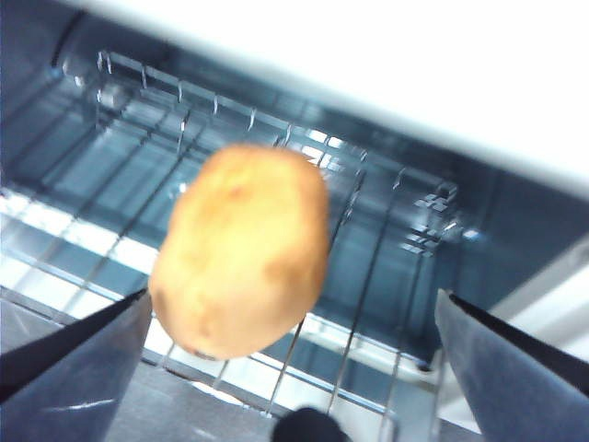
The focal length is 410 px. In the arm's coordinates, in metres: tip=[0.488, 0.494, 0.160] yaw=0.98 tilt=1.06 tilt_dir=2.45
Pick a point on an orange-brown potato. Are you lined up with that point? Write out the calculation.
Orange-brown potato: pixel (237, 275)
Going straight down, the gripper lands at: (297, 310)
Gap right in the image ≈ -0.021 m
Gap up in the image ≈ 0.003 m
Image right, in the arm's axes = (cos(yaw), sin(yaw)) = (cos(0.98), sin(0.98)) = (0.557, 0.830)
Image up, in the arm's axes = (-sin(yaw), cos(yaw)) = (-0.830, 0.557)
Move = gap right × image right + gap up × image up = -0.021 × (0.557, 0.830) + 0.003 × (-0.830, 0.557) = (-0.014, -0.016) m
Goal = tip + move = (0.488, 0.494) + (-0.014, -0.016) = (0.474, 0.478) m
Distance to move = √((-0.014)² + (-0.016)²) = 0.021 m
Lined up (within 0.02 m)? 0.021 ≥ 0.02, so no
